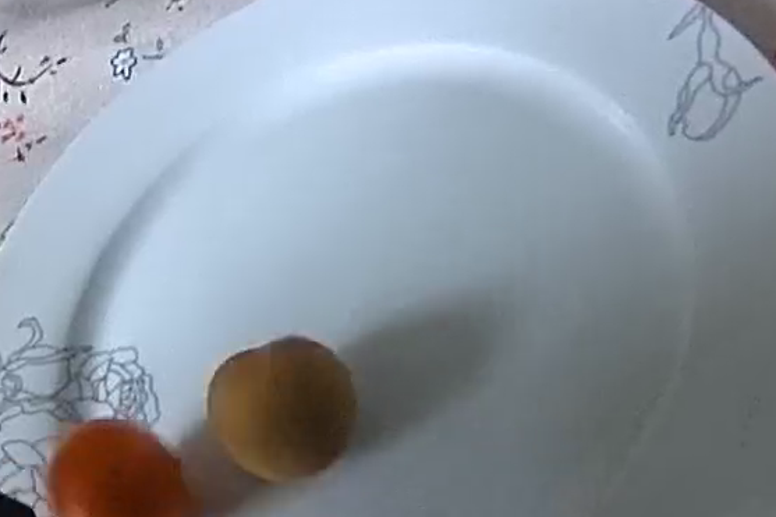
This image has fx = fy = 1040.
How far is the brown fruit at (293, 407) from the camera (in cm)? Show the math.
True size ~ 2.8 cm
Edges: (215, 434), (353, 388)
Size in the image = sqrt((353 - 215)**2 + (434 - 388)**2) = 145 px
Distance = focal length * true size / size in the image = 1040 * 2.8 / 145 = 20.1 cm
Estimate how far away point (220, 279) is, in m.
0.24
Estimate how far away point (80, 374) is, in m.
0.24
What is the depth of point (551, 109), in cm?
22.1
